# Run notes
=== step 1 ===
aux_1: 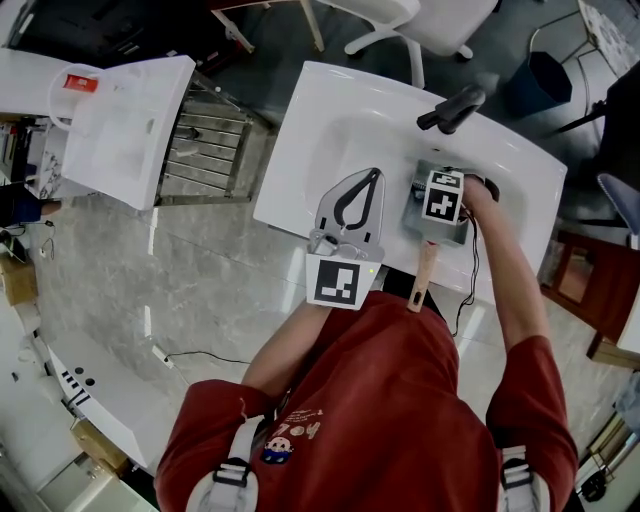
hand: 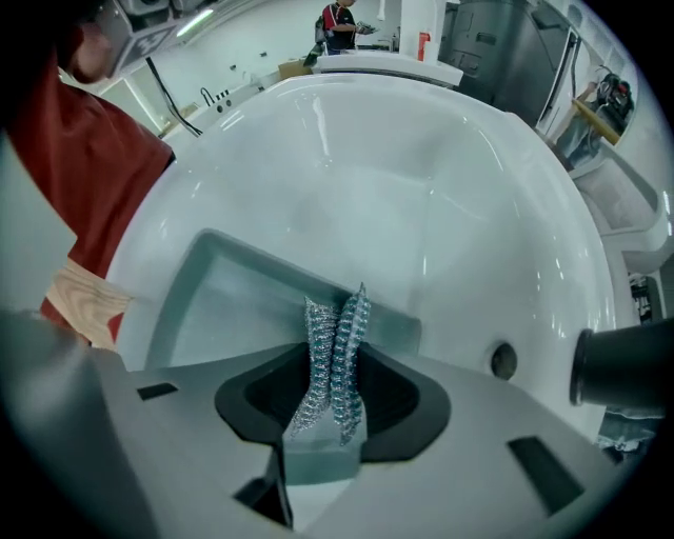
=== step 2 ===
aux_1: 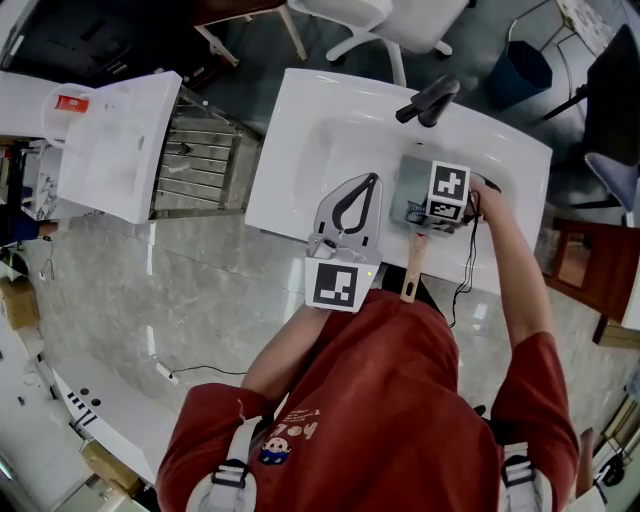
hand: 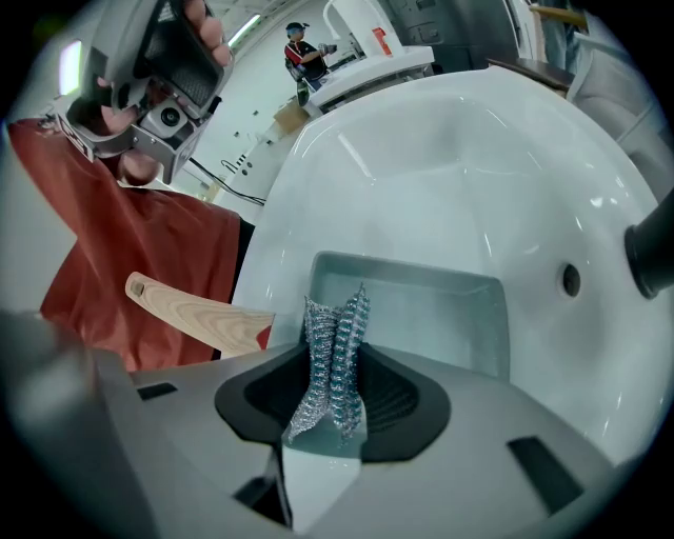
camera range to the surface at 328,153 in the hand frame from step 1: 198 millimeters
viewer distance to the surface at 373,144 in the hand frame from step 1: 180 millimeters
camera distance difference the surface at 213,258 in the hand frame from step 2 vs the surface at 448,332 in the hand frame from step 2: 90 millimeters
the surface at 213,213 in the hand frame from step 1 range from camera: 117 millimeters
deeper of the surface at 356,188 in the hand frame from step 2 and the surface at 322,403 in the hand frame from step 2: the surface at 356,188 in the hand frame from step 2
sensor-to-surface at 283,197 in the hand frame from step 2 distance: 207 millimeters
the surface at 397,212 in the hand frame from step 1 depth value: 181 millimeters
